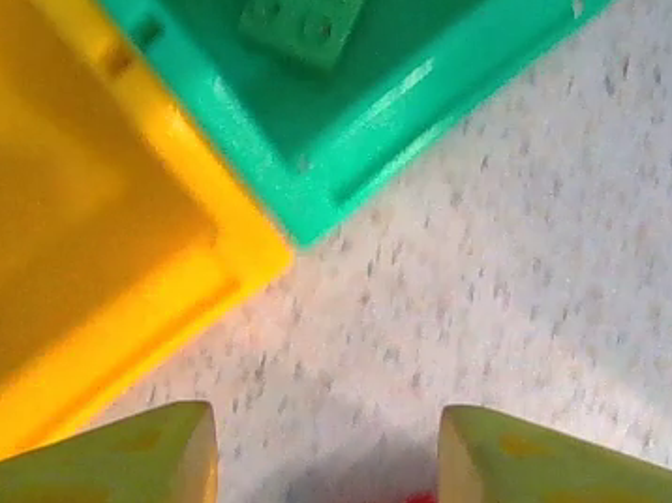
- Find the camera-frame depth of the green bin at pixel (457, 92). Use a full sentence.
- The estimated depth of the green bin at pixel (457, 92) from the camera is 19.9 centimeters.
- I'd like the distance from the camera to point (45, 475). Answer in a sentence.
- The distance between the camera and point (45, 475) comes out to 7.2 centimeters.
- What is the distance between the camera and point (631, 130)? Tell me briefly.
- The camera sees point (631, 130) at a depth of 23.5 centimeters.
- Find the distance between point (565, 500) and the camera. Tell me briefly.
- Point (565, 500) appears at a camera distance of 7.2 centimeters.
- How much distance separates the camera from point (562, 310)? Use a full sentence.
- Relative to the camera, point (562, 310) sits at a depth of 23.3 centimeters.
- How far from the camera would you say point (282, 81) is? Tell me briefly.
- Point (282, 81) lies at roughly 22.8 centimeters from the camera.
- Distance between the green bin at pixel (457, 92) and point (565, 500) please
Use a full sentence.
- The segment joining the green bin at pixel (457, 92) and point (565, 500) has a length of 14.4 centimeters.
